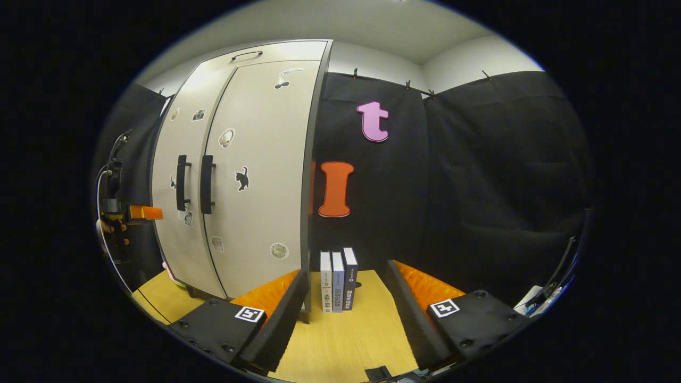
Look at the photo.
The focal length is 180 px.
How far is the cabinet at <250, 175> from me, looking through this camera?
Estimated at 35.3 cm.

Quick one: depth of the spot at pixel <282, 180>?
Depth: 36.4 cm.

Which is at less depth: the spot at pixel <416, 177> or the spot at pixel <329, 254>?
The spot at pixel <329, 254>, it seems.

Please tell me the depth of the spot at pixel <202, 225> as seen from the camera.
Somewhere near 34.4 cm.

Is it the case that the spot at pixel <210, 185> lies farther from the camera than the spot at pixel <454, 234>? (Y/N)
N

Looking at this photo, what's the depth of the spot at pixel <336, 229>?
About 91.3 cm from the camera.

